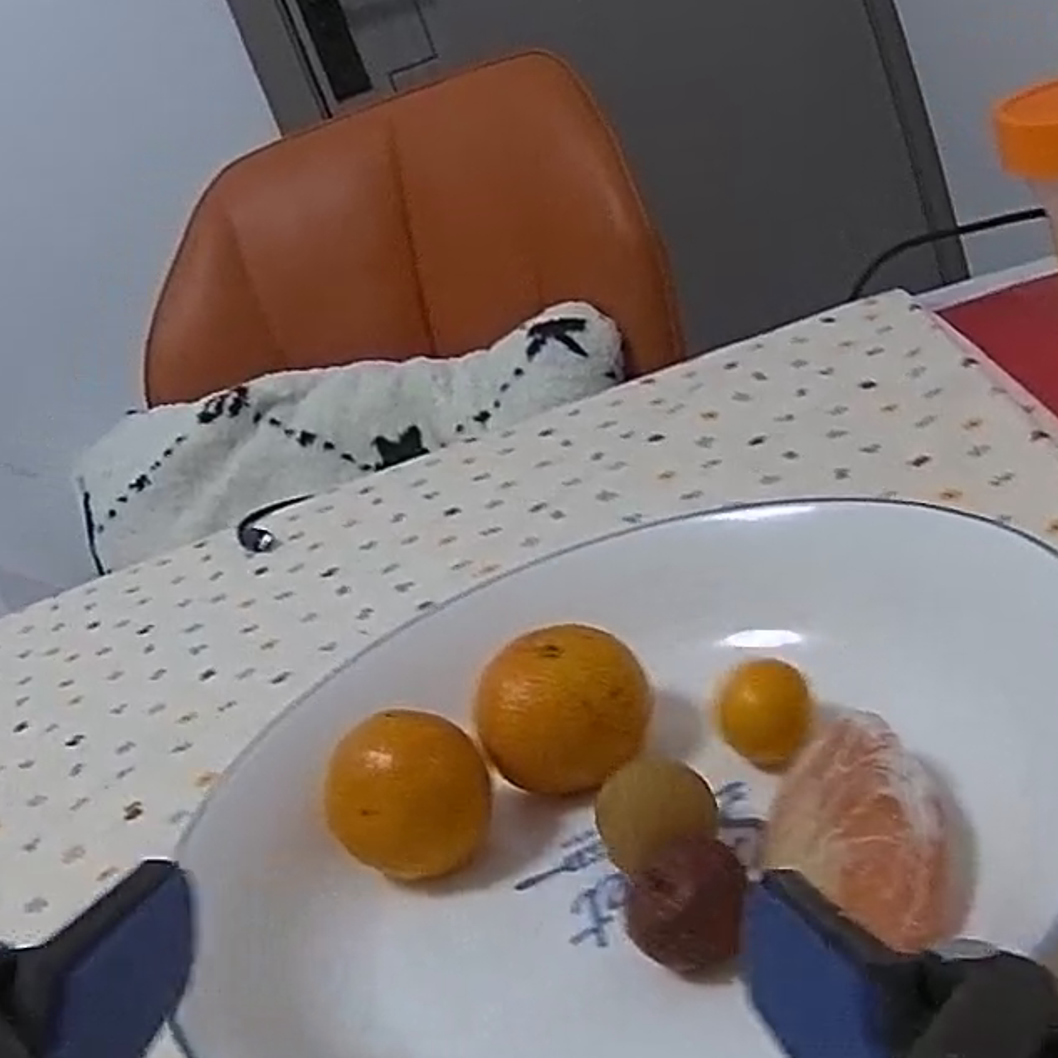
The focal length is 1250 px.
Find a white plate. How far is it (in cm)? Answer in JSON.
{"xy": [1015, 622], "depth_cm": 24.5}
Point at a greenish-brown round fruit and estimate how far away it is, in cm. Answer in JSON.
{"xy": [656, 809], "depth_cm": 23.8}
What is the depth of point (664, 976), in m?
0.230
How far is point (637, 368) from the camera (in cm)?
85.0
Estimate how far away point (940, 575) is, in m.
0.270
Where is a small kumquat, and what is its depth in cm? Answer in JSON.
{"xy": [768, 709], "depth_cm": 26.4}
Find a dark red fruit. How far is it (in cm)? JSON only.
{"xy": [684, 901], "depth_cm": 21.8}
